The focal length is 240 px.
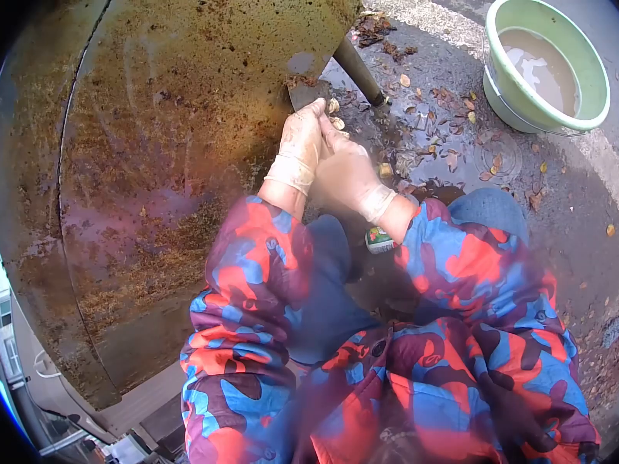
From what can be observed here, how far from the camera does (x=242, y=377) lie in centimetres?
19.3

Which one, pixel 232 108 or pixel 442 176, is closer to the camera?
pixel 232 108

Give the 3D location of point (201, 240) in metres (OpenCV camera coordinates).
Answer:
(-0.152, 0.013, 0.308)

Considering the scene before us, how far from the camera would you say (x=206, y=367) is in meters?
0.183

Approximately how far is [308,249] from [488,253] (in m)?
0.211

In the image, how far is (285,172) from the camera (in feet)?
0.877

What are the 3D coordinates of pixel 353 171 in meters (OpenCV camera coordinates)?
(0.052, -0.072, 0.271)

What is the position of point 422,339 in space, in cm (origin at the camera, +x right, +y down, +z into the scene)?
(11.3, 11.1, 20.4)

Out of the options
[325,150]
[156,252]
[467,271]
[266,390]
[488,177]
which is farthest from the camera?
[488,177]

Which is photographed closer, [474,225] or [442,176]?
[474,225]

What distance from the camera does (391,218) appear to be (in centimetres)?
26.0

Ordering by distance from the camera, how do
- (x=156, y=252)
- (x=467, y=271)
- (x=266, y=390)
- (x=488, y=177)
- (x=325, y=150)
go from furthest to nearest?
(x=488, y=177), (x=325, y=150), (x=156, y=252), (x=467, y=271), (x=266, y=390)

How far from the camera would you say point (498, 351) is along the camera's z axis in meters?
0.144

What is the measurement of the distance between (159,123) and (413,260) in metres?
0.293

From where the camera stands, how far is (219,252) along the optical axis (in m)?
0.266

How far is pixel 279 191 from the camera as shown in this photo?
26.4 cm

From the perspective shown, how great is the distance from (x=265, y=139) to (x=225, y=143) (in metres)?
0.071

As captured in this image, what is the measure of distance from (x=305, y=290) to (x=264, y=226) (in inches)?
3.58

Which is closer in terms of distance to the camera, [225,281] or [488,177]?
[225,281]

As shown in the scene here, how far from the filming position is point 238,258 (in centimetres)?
25.1

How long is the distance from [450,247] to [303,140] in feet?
0.686

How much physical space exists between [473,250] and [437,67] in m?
0.628

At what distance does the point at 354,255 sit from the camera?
74.5cm
